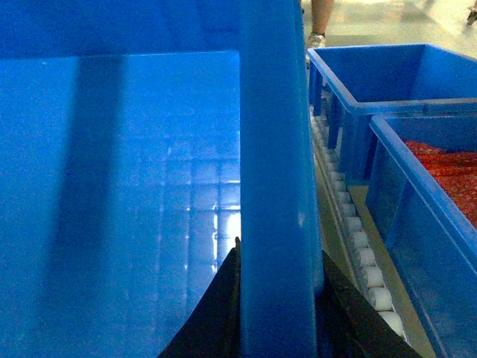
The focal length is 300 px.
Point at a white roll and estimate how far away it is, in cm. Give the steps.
Pixel: (371, 272)
Endpoints: (371, 266), (374, 286)
Size in pixels = sqrt((374 - 371)^2 + (286 - 266)^2) = 20 px
Physical size: about 2.8 cm
Depth = focal length * physical size / size in pixels = 300 * 2.8 / 20 = 42.0 cm
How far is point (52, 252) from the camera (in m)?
0.222
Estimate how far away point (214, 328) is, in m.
0.065
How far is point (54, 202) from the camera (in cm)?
23.5
